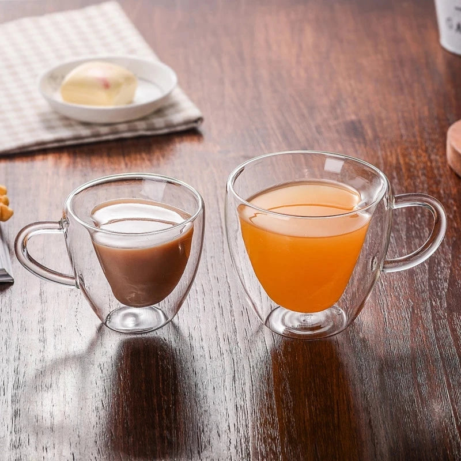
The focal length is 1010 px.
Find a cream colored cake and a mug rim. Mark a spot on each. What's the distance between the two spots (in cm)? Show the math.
Cream colored cake: at (99, 84), depth ≈ 83.2 cm
Mug rim: at (325, 152), depth ≈ 58.4 cm
Offset in the image plane ≈ 18.0 cm
Depth offset = 83.2 − 58.4 = 24.8 cm
Total distance = √(offset in the image plane² + depth offset²) = √(18.0² + 24.8²) = 30.6 cm
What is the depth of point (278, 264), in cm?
54.4
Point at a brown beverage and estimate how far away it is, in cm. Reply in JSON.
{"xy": [140, 249], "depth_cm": 53.0}
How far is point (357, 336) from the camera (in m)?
0.568
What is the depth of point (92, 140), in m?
0.803
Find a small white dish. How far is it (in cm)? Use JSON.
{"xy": [141, 102], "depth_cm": 86.5}
